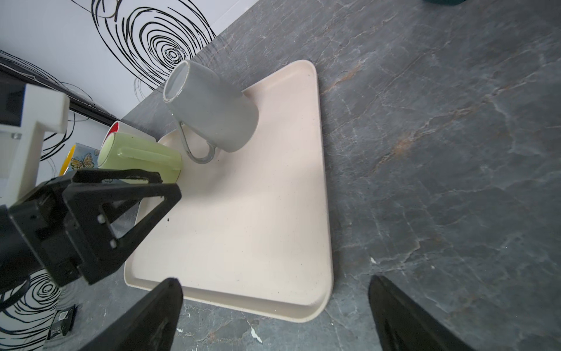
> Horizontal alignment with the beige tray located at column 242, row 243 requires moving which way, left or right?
left
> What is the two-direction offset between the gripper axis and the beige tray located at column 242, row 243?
1.6 inches left / 3.3 inches down
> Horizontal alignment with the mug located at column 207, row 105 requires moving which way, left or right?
left
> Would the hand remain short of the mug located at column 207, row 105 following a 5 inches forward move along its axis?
yes
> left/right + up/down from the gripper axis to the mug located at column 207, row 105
3.1 inches left / 2.1 inches up
